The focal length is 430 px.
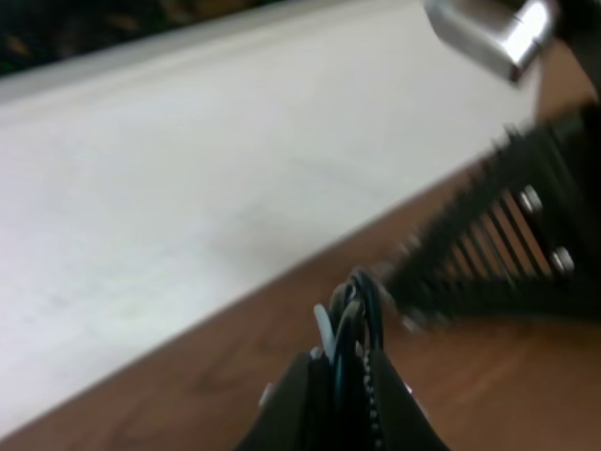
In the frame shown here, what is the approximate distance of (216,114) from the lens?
53.0cm

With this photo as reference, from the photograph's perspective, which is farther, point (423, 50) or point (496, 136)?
point (496, 136)

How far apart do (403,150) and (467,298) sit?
63.3 centimetres

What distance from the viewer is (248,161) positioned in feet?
1.91

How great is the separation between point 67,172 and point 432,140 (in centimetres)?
58.6

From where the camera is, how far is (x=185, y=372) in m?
0.60

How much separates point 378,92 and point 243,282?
361mm

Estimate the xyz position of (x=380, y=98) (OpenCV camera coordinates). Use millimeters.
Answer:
(126, -200, 662)

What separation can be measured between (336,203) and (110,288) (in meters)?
0.35

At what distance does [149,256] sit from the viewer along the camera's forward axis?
1.858 feet

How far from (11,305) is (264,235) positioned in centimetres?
31.5

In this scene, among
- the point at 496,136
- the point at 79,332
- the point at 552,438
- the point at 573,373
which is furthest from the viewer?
the point at 496,136

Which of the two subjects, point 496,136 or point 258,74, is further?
point 496,136

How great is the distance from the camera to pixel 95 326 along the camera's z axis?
57.0 centimetres

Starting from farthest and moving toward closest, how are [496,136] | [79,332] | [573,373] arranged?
[496,136] → [79,332] → [573,373]

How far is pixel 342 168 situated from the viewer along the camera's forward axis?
0.68 metres

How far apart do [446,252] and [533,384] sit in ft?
1.49

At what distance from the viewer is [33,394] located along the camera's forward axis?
56.7cm

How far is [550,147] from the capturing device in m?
0.12

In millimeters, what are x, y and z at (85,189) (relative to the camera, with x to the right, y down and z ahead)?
(-232, -40, 486)

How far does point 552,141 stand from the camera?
0.399 feet

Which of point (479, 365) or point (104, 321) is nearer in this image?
point (479, 365)

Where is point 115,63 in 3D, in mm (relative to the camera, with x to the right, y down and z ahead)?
(-193, -170, 467)
